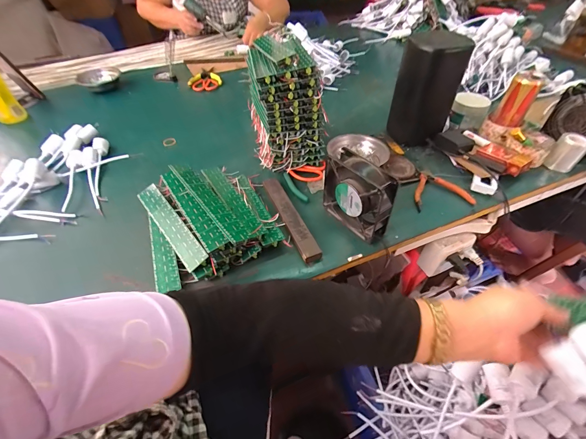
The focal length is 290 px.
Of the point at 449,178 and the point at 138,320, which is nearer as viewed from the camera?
the point at 138,320

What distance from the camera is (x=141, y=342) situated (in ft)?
0.634

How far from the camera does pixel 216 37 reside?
124.6 centimetres

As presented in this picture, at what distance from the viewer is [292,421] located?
92.5 centimetres

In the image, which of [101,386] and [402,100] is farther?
[402,100]

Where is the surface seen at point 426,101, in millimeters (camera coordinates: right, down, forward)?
(290, -255, 637)

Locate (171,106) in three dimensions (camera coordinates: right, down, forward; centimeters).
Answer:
(-40.5, -37.7, 98.0)

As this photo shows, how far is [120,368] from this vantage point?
0.179 meters

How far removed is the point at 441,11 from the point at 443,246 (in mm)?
1175

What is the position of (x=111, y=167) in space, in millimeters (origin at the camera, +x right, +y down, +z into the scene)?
(-407, -118, 657)

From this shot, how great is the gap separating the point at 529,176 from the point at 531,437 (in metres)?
0.516

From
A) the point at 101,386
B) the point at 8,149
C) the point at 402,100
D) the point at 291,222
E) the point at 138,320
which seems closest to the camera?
the point at 101,386

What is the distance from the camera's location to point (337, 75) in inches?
38.74

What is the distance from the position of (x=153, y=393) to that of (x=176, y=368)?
23 millimetres

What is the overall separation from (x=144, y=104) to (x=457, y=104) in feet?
3.033

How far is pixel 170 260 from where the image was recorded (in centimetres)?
46.4

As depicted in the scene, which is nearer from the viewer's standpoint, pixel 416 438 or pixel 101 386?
pixel 101 386

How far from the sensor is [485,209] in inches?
21.80

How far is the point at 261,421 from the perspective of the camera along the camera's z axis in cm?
54.1

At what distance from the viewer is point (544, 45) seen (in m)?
1.257

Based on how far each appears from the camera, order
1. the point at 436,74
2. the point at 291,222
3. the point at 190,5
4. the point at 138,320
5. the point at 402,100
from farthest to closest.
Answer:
the point at 190,5
the point at 402,100
the point at 436,74
the point at 291,222
the point at 138,320

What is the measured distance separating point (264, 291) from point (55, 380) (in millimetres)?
146

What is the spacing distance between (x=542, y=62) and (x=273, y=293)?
1.186m
